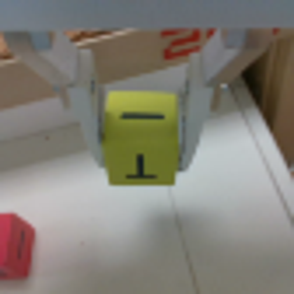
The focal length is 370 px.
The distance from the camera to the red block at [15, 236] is 24 centimetres.
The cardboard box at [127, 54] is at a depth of 22 centimetres.
